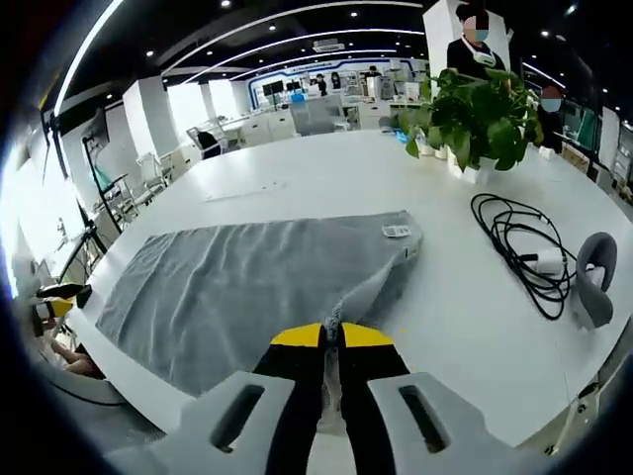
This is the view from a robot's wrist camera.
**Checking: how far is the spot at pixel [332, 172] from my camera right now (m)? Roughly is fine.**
About 0.57 meters.

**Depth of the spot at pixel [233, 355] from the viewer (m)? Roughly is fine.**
0.20 meters from the camera.

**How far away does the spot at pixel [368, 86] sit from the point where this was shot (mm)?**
It's roughly 3144 millimeters from the lens.

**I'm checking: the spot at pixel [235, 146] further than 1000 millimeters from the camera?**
Yes

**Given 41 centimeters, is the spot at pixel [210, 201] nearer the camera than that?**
No

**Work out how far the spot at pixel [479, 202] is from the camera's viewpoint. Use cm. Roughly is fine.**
Roughly 37 centimeters.

